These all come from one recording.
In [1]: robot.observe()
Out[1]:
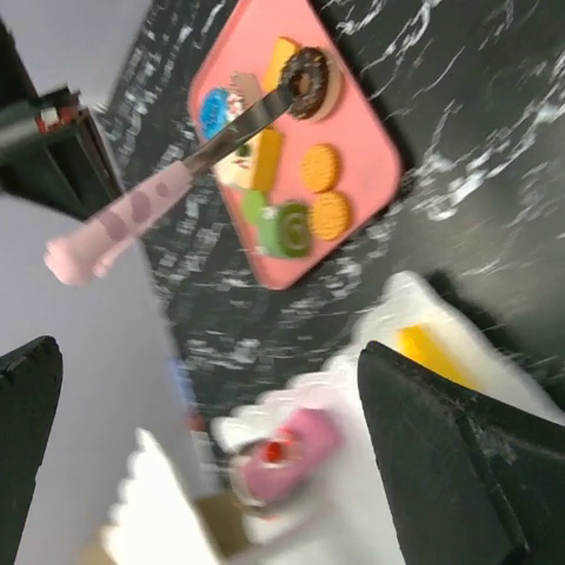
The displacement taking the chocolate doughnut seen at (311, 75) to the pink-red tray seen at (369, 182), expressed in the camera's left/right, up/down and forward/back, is 5.1 cm right, 10.3 cm down and 1.2 cm back.
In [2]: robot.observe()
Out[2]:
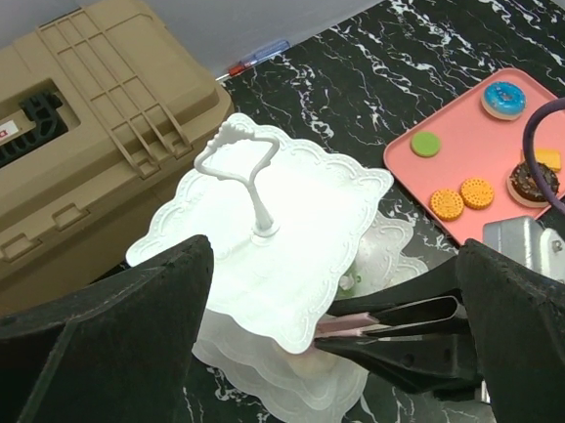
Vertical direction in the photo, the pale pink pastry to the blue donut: up.
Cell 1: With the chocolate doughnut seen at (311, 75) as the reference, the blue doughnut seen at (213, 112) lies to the left in the picture.
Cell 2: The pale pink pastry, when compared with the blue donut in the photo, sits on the left.
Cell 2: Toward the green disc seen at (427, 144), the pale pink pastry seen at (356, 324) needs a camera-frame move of 12.2 cm right, 16.3 cm up and 35.2 cm forward.
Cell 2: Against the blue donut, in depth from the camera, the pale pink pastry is closer.
